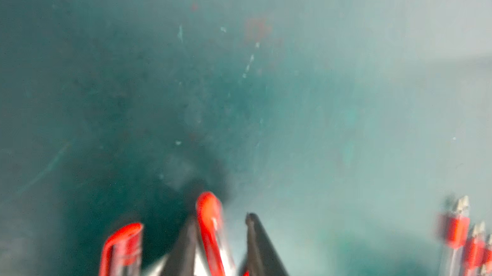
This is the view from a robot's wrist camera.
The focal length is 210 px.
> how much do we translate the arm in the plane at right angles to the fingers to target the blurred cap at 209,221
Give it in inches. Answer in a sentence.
Jog 0.2 inches to the left and 0.1 inches up.
